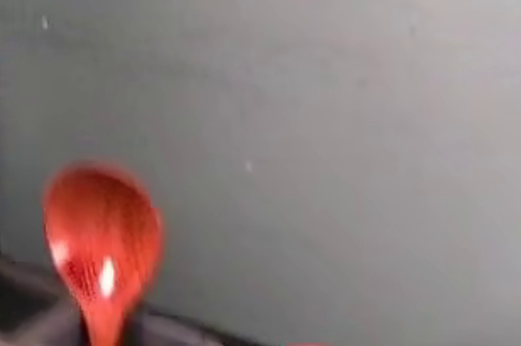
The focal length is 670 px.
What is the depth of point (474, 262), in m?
0.80
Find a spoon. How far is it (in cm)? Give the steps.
Location: (102, 221)
Edges: (64, 281), (160, 244)
Size in the image = sqrt((160 - 64)**2 + (281 - 244)**2) = 103 px
Physical size ~ 5.1 cm
Distance = focal length * physical size / size in the image = 670 * 5.1 / 103 = 33.2 cm
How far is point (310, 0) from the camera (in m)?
0.77
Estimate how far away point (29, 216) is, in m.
1.04
